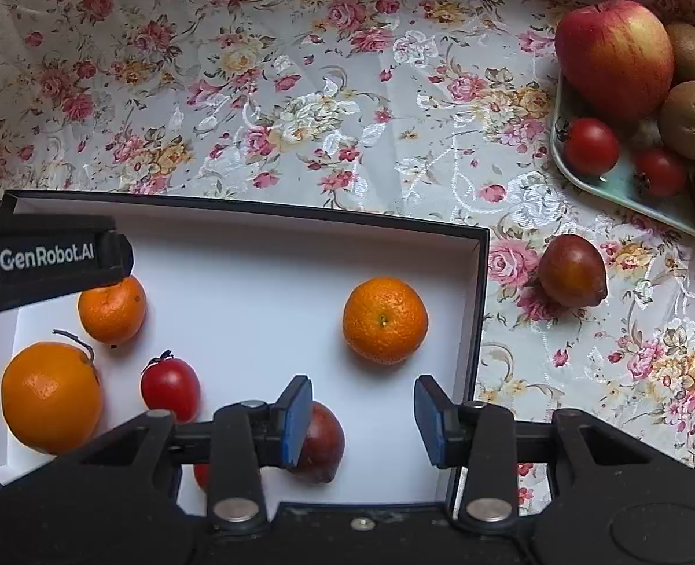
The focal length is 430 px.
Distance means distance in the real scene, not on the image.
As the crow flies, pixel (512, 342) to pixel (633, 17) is 0.19 meters.
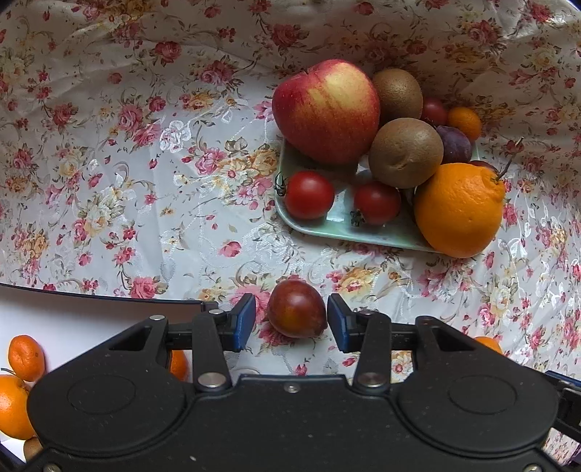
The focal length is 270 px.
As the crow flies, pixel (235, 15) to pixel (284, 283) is 0.22 meters.
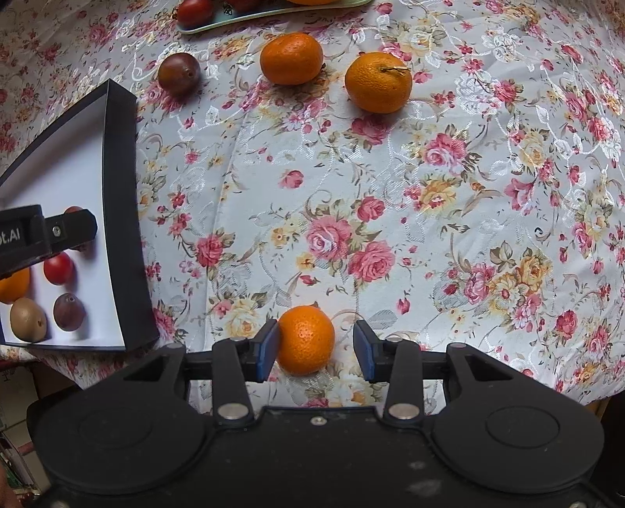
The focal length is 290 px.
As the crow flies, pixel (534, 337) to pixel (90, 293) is 0.36 meters.
